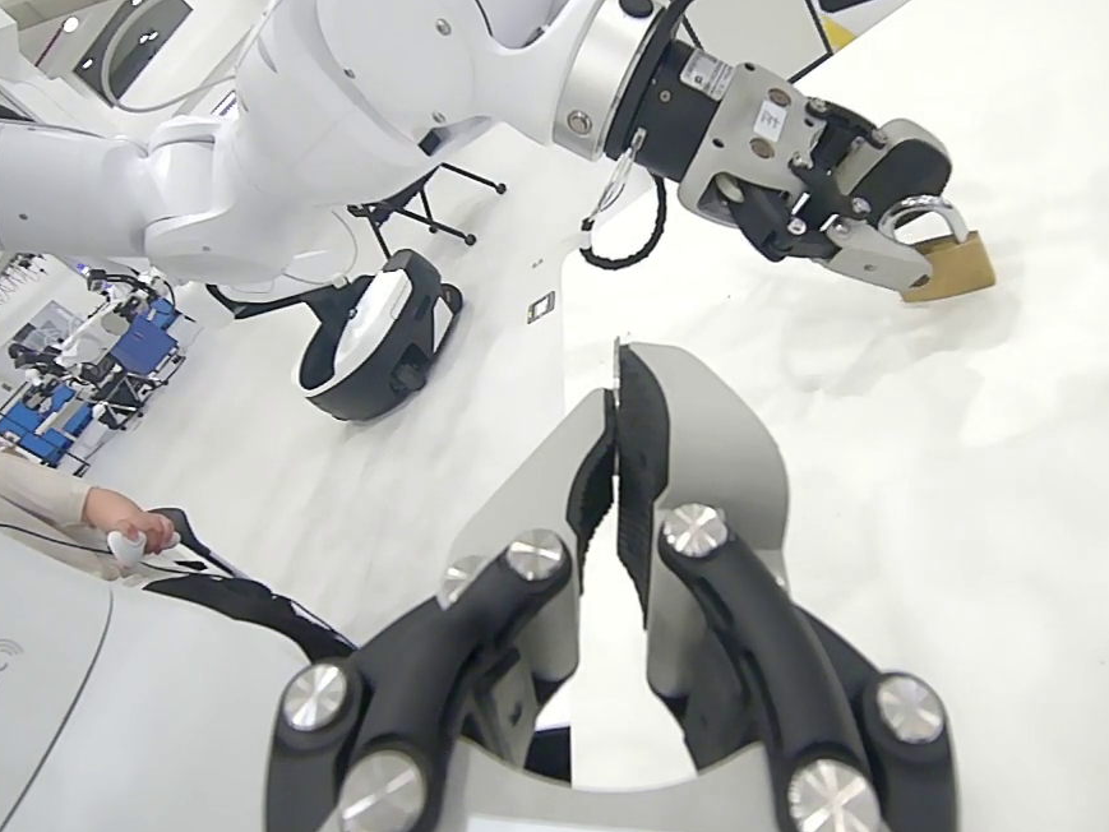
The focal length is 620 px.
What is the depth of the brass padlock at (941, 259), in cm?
32.0
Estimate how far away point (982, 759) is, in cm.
18.8
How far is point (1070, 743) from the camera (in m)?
0.18
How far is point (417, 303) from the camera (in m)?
2.45
